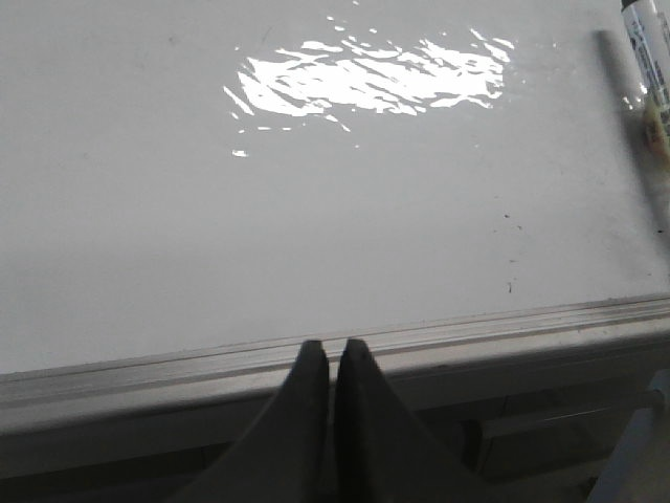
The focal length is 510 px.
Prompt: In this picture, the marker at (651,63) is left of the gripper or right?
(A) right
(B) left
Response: (A) right

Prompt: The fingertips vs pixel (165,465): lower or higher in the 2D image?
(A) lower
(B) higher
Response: (B) higher

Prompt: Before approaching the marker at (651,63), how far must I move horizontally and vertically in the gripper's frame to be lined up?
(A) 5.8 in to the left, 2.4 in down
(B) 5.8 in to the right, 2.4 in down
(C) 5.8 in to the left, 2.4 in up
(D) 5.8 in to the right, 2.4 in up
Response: (D) 5.8 in to the right, 2.4 in up

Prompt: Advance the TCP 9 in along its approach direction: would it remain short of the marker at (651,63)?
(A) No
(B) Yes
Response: (A) No

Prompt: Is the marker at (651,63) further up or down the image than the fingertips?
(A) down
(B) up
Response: (B) up

